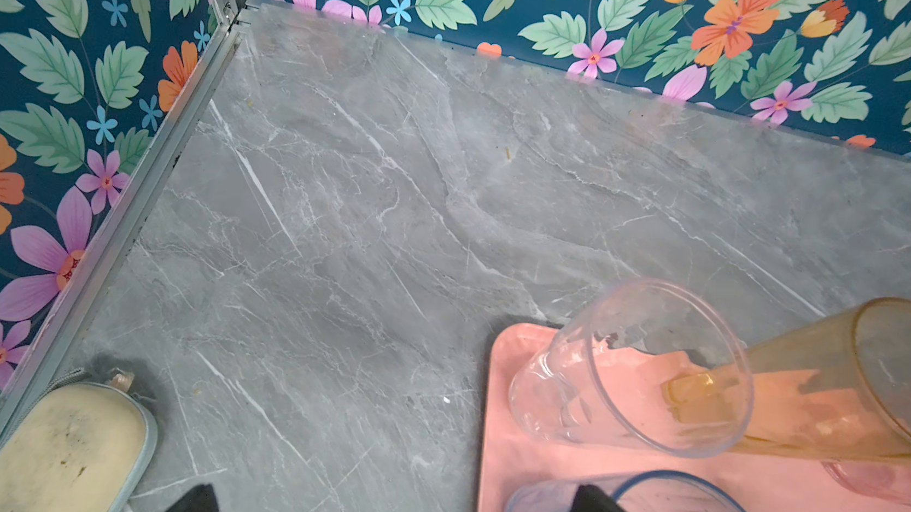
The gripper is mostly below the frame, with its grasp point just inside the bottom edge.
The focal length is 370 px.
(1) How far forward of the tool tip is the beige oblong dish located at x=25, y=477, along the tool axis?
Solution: 8 cm ahead.
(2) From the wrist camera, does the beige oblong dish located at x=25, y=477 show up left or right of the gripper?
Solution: Hmm, left.
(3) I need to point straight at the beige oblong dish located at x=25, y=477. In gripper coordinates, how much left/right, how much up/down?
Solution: Shift 22 cm to the left and 10 cm down.
